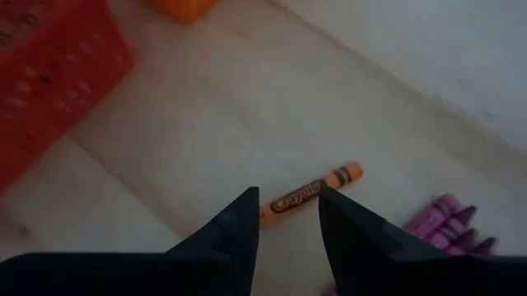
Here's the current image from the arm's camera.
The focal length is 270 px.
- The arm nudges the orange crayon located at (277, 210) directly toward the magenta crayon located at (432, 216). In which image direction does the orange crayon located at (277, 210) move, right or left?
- Right
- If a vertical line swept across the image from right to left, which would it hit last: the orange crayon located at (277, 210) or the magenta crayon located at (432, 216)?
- The orange crayon
